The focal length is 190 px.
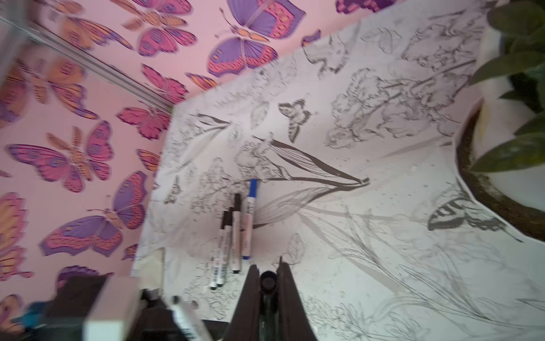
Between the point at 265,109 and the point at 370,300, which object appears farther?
the point at 265,109

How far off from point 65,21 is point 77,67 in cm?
12.9

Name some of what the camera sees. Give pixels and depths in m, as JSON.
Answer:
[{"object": "black cap", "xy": [268, 283], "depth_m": 0.079}]

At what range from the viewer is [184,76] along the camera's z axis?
59.1cm

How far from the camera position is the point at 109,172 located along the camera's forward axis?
0.613 m

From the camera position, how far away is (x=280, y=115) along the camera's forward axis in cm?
39.5

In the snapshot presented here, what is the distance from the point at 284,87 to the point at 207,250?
0.365 meters

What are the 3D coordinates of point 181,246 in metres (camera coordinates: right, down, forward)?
(-0.210, 0.184, 0.469)

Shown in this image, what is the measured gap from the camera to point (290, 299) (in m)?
0.070

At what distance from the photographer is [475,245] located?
0.192 m

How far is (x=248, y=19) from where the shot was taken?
0.392 metres

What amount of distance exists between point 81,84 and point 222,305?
0.697 m

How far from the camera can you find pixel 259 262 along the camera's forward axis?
12.99 inches

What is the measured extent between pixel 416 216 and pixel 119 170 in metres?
0.779

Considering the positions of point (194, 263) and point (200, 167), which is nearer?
point (194, 263)

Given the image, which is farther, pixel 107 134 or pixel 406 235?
pixel 107 134

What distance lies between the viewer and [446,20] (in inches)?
10.33

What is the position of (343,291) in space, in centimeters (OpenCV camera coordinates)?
(9.8, 15.2, 24.7)
